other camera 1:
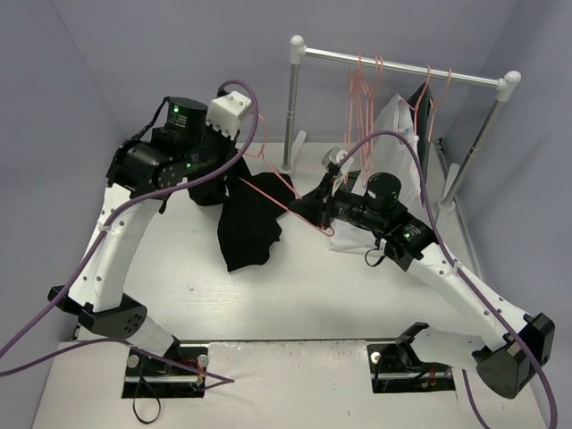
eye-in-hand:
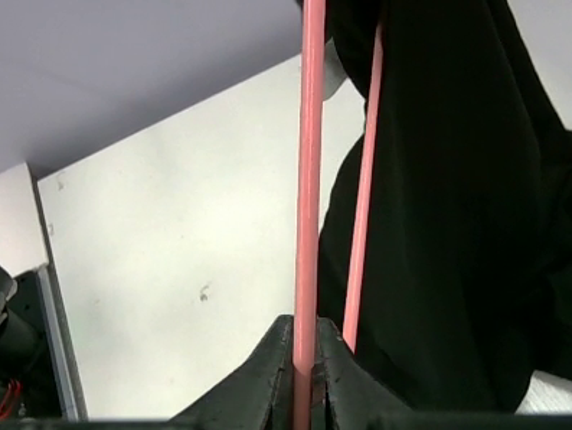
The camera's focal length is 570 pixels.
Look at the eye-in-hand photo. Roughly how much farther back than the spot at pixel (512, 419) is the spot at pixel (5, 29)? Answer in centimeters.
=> About 60 centimetres
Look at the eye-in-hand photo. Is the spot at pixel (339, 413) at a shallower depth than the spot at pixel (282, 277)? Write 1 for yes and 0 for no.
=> 1
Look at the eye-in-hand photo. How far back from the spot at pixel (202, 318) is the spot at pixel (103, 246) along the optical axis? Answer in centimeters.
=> About 9 centimetres
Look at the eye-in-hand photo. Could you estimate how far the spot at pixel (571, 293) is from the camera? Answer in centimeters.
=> About 43 centimetres
